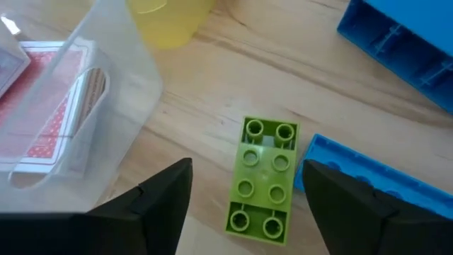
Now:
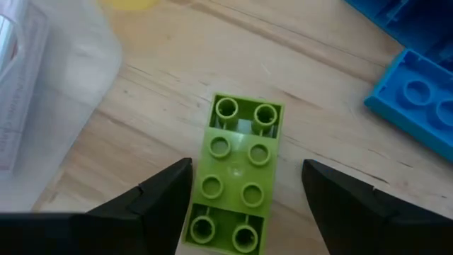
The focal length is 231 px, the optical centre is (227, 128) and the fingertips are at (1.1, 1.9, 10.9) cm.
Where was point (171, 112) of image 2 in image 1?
[201, 128]
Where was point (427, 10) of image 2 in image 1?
[409, 44]
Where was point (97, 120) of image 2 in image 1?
[144, 135]
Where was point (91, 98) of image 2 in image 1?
[140, 118]
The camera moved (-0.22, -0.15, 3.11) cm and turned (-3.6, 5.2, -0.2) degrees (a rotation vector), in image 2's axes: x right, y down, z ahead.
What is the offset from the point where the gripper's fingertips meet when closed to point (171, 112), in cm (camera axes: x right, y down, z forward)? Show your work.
Match in image 1: (201, 128)
Lens distortion: small
Without the rotation = (201, 128) rotated by (3.6, -5.2, 0.2) degrees = (179, 113)
Shift in x = 179 − 171 = 8 px, too small to triangulate
Depth ≈ 12.1 cm
Right of the camera = (x − centre x) × depth / focal length = (171 − 227) × 12.1 / 231 = -2.9 cm
Down from the camera = (y − centre y) × depth / focal length = (112 − 128) × 12.1 / 231 = -0.8 cm
From the fingertips = (right, down, depth) − fingertips = (-2.9, -0.8, 12.1) − (1.1, 1.9, 10.9) = (-4.0, -2.7, 1.2) cm
Is that point where the fingertips would close? no
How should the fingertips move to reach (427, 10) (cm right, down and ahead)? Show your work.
Match in image 1: (409, 44)
Lens distortion: small
Without the rotation = (409, 44) rotated by (3.6, -5.2, 0.2) degrees = (381, 34)
Shift in x = 381 − 427 = -46 px
Pixels from centre = 381 − 227 = 154 px
Depth = (focal length × move right − pixels from centre × move ahead) / shift = (231 × (-0.22) − 154 × 3.11) / (-46) = (-50.82 − 478.94) / (-46) = -529.76 / (-46) = 11.5 cm
Right of the camera = (x − centre x) × depth / focal length = (427 − 227) × 11.5 / 231 = 10.0 cm
Down from the camera = (y − centre y) × depth / focal length = (10 − 128) × 11.5 / 231 = -5.9 cm
From the fingertips = (right, down, depth) − fingertips = (10.0, -5.9, 11.5) − (1.1, 1.9, 10.9) = (8.9, -7.8, 0.6) cm
Is that point where the fingertips would close? no
